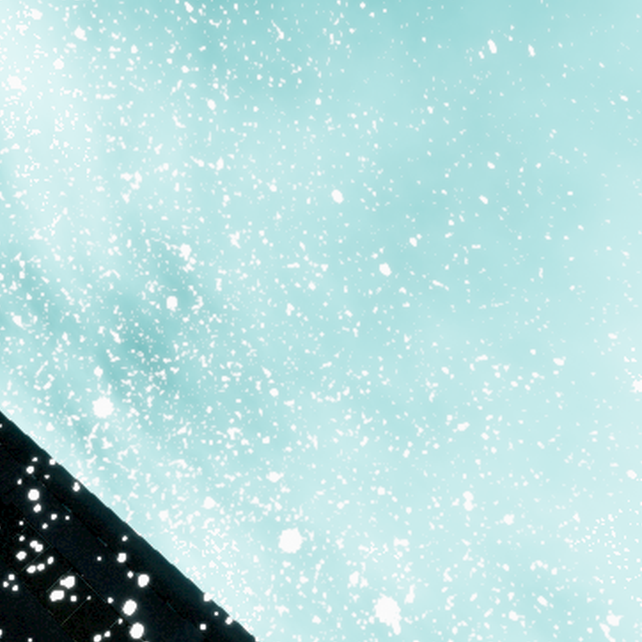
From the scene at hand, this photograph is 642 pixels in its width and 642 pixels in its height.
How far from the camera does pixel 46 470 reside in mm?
26920

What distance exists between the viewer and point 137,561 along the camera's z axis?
940 inches

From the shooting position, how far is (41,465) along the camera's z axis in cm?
2712

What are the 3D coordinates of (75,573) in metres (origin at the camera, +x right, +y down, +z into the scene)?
(-9.50, 9.33, 23.85)

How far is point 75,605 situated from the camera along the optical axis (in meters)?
23.0

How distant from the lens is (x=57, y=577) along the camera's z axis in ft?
77.9

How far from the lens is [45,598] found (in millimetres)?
23153

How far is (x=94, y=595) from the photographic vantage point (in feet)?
76.3

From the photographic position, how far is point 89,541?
2466 centimetres

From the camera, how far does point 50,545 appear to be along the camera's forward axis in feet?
80.9
